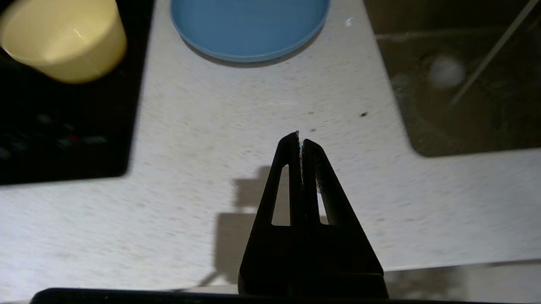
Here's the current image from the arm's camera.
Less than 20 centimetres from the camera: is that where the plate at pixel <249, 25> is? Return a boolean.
False
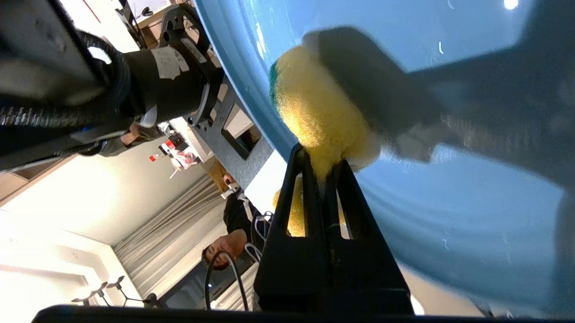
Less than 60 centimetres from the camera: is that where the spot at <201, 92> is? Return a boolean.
True
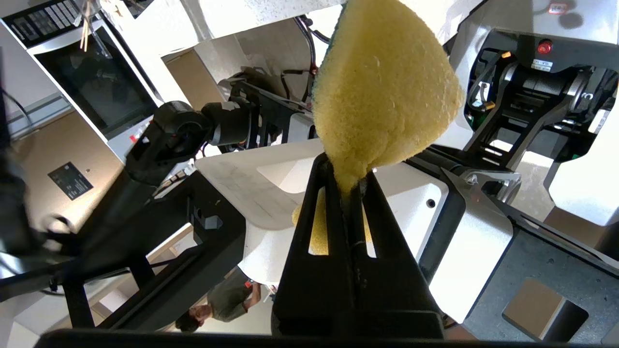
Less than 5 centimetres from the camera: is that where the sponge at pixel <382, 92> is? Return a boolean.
False
